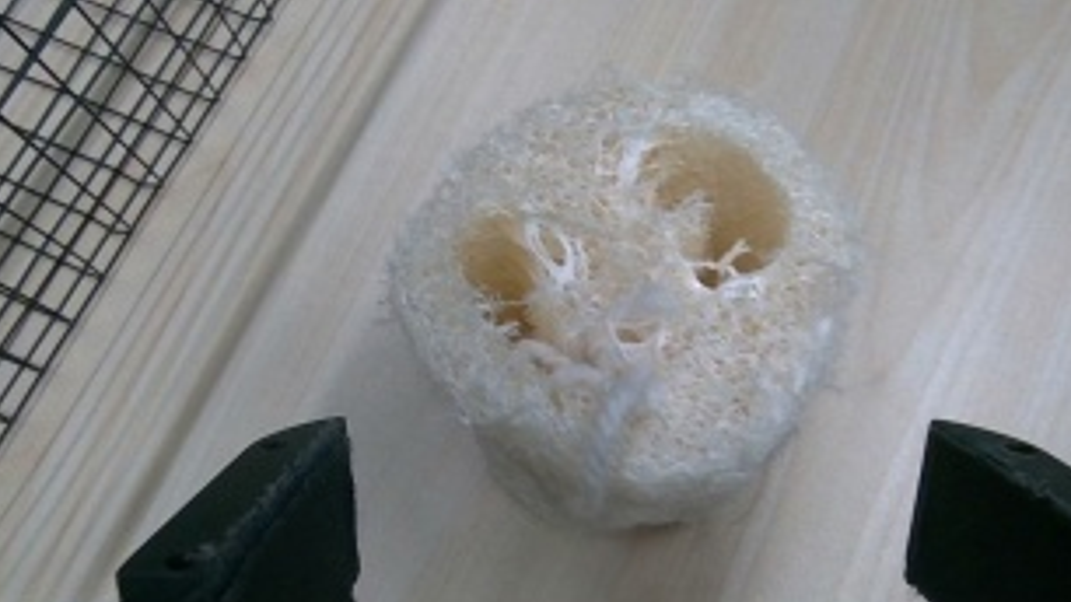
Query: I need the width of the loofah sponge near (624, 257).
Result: About 5.8cm
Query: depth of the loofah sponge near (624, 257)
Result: About 9.9cm
